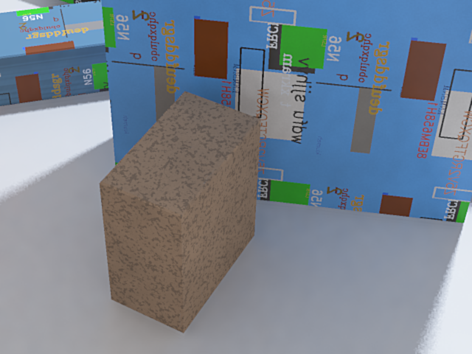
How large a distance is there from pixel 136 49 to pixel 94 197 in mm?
97

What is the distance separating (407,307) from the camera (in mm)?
474

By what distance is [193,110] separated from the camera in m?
0.451

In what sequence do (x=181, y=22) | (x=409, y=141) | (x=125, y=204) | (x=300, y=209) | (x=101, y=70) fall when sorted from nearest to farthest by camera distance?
(x=125, y=204)
(x=181, y=22)
(x=409, y=141)
(x=300, y=209)
(x=101, y=70)

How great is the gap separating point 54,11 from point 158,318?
0.217 m

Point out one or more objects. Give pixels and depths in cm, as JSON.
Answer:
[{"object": "box", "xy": [181, 209], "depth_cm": 40.6}]

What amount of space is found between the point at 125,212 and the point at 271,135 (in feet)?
0.334

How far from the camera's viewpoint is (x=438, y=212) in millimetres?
511

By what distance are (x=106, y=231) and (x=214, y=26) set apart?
106mm

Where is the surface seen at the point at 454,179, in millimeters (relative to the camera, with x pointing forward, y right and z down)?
(494, 111, 1)

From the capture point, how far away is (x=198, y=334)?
0.460m

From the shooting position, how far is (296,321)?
18.37 inches

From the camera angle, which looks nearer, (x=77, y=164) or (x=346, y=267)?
(x=346, y=267)

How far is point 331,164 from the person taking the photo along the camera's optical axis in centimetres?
49.8

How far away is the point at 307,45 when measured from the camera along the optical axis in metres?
0.448

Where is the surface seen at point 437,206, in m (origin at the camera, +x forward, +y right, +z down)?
(0.508, 0.105, 0.015)

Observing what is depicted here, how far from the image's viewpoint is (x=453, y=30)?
432 mm

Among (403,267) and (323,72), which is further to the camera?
(403,267)
